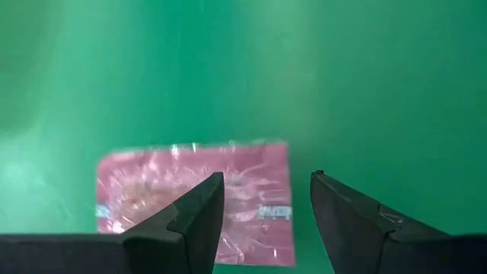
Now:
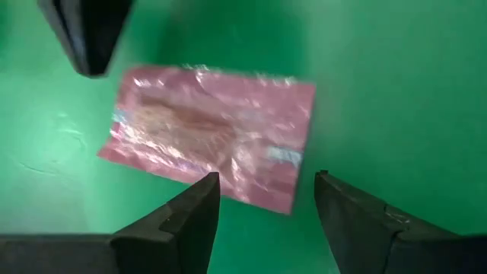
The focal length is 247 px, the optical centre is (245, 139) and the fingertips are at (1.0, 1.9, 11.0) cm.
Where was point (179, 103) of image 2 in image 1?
[163, 184]
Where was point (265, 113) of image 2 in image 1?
[248, 176]
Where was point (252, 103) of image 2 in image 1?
[233, 169]
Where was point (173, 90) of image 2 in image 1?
[153, 172]
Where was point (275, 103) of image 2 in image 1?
[255, 165]
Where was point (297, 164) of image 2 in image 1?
[289, 216]
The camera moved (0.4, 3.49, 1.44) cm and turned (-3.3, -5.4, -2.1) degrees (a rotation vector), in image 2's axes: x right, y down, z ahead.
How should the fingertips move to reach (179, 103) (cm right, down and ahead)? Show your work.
Same point in image 1: (163, 184)
Lens distortion: small
With the camera's turn undone = (163, 184) rotated by (3.3, 5.4, 2.1) degrees = (187, 166)
Shift in y = 166 - 103 = 63 px
Pixels from centre = 166 - 139 = 27 px
Depth = (focal length * move down - pixels from centre * move ahead) / shift = (247 * 3.49 - 27 * 1.44) / 63 = (862.03 - 38.88) / 63 = 823.15 / 63 = 13.1 cm
Right of the camera = (x - centre x) * depth / focal length = (179 - 245) * 13.1 / 247 = -3.5 cm
Down from the camera = (y - centre y) * depth / focal length = (103 - 139) * 13.1 / 247 = -1.9 cm
From the fingertips = (right, down, depth) - fingertips = (-3.5, -1.9, 13.1) - (1.0, 1.9, 11.0) = (-4.5, -3.8, 2.1) cm
Would the fingertips close on that exact spot? no
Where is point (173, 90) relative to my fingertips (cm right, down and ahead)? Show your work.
Same point in image 1: (153, 172)
Lens distortion: small
With the camera's turn undone = (153, 172) rotated by (3.3, 5.4, 2.1) degrees = (178, 154)
Shift in y = 154 - 90 = 64 px
Pixels from centre = 154 - 139 = 15 px
Depth = (focal length * move down - pixels from centre * move ahead) / shift = (247 * 3.49 - 15 * 1.44) / 64 = (862.03 - 21.6) / 64 = 840.43 / 64 = 13.1 cm
Right of the camera = (x - centre x) * depth / focal length = (173 - 245) * 13.1 / 247 = -3.8 cm
Down from the camera = (y - centre y) * depth / focal length = (90 - 139) * 13.1 / 247 = -2.6 cm
From the fingertips = (right, down, depth) - fingertips = (-3.8, -2.6, 13.1) - (1.0, 1.9, 11.0) = (-4.8, -4.5, 2.1) cm
Would the fingertips close on that exact spot? no
